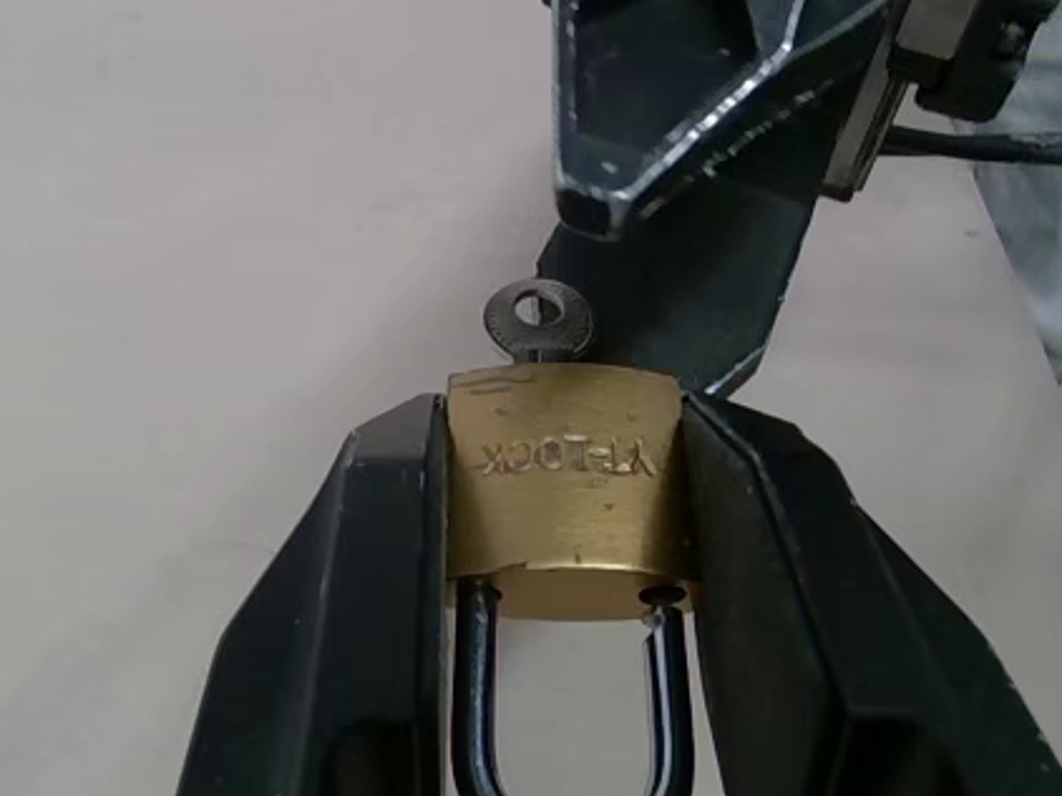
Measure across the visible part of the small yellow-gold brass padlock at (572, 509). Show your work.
Physical size ≈ 2.5 cm
Edge pixels: (572, 363), (572, 618)
Apparent size = 618 - 363 = 255 px
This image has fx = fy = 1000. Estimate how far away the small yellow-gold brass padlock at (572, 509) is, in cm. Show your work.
Depth = focal length * physical size / apparent size = 1000 * 2.5 / 255 = 9.8 cm
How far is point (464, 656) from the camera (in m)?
0.090
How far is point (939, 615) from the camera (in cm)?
6.8
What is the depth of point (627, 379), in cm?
9.8
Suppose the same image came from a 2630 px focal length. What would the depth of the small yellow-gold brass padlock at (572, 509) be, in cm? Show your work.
Depth = focal length * physical size / apparent size = 2630 * 2.5 / 255 = 25.8 cm
